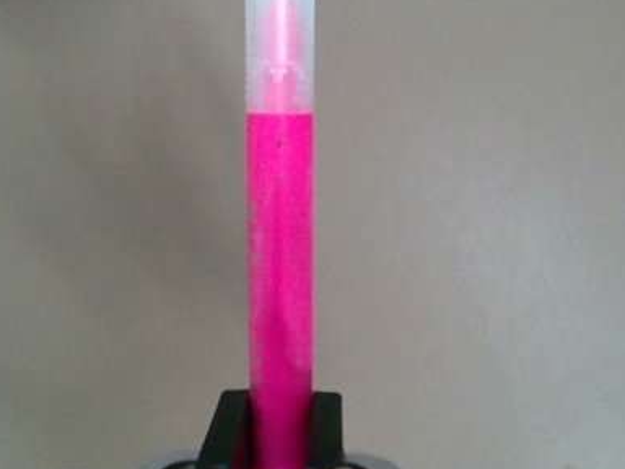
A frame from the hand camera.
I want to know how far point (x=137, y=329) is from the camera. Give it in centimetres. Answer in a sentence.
I'd estimate 36.9 centimetres.

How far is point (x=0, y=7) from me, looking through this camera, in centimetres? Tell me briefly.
About 27.5 centimetres.

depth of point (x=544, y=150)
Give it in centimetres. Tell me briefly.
About 36.3 centimetres from the camera.

